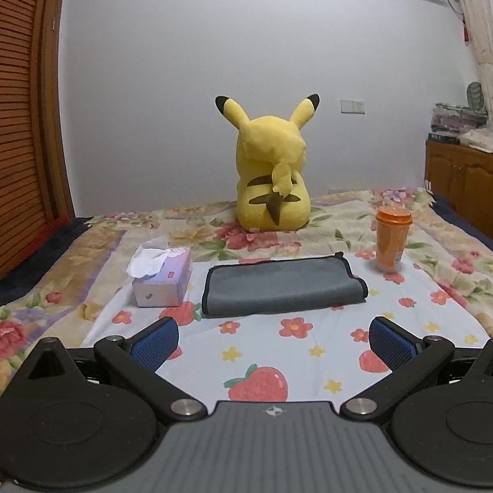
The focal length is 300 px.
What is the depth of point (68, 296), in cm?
54.8
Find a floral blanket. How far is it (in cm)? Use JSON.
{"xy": [468, 278], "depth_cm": 61.7}
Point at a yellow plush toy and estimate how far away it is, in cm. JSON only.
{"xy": [273, 165], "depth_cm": 84.6}
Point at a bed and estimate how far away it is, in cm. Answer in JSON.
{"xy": [74, 253], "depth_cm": 71.7}
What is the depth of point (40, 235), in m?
0.729
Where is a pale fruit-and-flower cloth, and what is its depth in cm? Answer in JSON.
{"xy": [298, 350], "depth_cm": 42.4}
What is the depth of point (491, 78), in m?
1.302
